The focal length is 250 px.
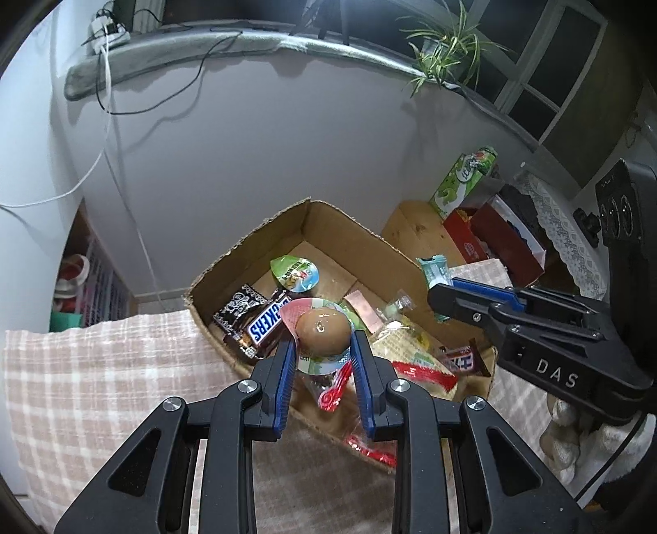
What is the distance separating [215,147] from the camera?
45.7cm

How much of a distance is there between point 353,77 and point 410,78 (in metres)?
0.145

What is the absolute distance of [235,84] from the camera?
355 mm

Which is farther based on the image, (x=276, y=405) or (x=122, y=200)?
(x=122, y=200)

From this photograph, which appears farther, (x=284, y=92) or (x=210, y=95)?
(x=284, y=92)

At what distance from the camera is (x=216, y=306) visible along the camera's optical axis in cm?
21.3

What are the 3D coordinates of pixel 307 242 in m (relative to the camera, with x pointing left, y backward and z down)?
(0.020, -0.291, -0.035)

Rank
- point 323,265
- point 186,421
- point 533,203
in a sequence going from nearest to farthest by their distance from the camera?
1. point 186,421
2. point 323,265
3. point 533,203

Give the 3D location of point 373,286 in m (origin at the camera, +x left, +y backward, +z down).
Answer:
(-0.055, -0.276, 0.016)

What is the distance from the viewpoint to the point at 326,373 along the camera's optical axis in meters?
0.127

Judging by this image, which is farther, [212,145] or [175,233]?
[175,233]

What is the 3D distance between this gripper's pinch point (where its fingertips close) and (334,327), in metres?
0.015

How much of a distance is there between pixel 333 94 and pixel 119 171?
19.64 inches

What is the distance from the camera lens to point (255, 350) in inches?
7.73

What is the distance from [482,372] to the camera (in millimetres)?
182

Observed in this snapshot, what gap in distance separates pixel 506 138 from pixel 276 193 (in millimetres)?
856

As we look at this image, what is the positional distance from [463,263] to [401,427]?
80.7cm

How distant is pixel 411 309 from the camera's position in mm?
258

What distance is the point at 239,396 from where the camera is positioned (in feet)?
0.235

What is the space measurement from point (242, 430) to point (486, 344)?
247 mm

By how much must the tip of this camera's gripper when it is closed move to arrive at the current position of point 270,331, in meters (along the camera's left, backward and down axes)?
(0.044, -0.072, 0.014)

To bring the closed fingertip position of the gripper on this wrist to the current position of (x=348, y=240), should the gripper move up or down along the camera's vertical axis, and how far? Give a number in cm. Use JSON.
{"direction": "up", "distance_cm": 6.9}

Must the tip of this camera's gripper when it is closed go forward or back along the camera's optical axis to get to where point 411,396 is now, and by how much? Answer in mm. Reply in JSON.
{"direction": "back", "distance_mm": 59}

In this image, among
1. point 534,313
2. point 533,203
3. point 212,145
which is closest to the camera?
point 534,313

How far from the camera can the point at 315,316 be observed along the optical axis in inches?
4.77

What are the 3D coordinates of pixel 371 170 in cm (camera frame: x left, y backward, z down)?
(-13.5, -66.5, -28.9)

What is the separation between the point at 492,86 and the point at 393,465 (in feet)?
7.028
